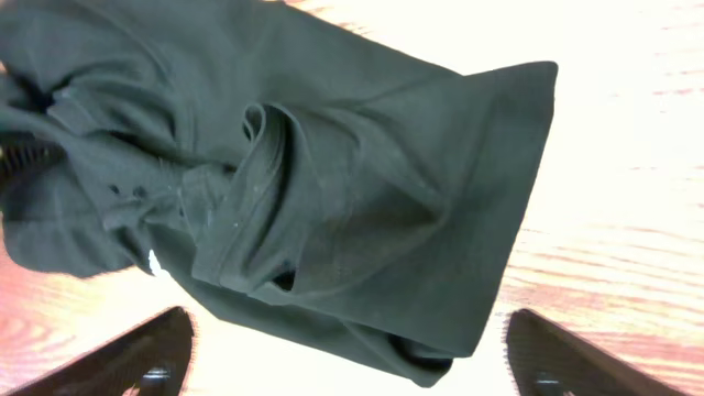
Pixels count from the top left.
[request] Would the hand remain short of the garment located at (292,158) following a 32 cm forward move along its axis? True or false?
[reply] false
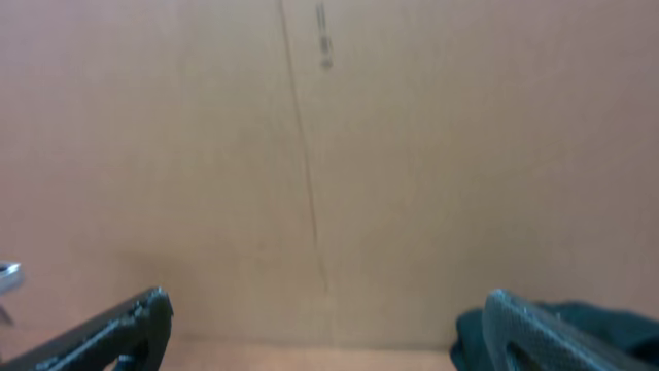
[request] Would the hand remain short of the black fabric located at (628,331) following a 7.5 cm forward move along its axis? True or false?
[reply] true
